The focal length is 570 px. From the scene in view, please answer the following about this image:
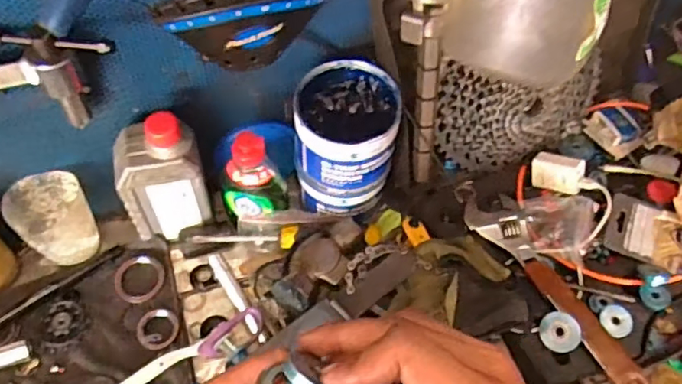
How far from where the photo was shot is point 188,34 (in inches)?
18.97

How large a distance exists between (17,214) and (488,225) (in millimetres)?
484

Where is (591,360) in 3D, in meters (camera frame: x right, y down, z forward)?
(0.230, 0.155, 0.525)

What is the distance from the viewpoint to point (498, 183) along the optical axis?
2.205 ft

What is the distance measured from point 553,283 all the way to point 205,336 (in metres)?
0.35

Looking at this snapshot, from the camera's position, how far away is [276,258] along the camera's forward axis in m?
0.62

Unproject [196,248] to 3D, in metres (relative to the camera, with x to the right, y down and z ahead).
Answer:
(-0.158, 0.062, 0.627)

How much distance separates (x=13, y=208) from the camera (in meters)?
0.58

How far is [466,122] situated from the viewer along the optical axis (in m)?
0.61

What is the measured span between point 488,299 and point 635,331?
0.15 metres

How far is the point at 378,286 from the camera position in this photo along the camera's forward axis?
561mm

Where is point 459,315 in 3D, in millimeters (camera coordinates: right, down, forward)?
(107, 111, 515)

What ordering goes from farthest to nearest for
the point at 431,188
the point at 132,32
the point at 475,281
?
the point at 431,188, the point at 475,281, the point at 132,32

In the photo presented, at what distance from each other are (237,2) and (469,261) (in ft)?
1.05

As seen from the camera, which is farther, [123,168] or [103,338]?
[103,338]

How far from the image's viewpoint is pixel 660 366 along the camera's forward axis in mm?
580

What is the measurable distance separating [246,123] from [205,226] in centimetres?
12.2

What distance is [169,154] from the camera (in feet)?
1.75

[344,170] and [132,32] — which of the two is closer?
[132,32]

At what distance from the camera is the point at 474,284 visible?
21.28 inches

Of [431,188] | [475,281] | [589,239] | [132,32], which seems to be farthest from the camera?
[431,188]

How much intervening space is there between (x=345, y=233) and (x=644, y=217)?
1.049 ft

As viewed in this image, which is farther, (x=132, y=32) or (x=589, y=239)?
(x=589, y=239)
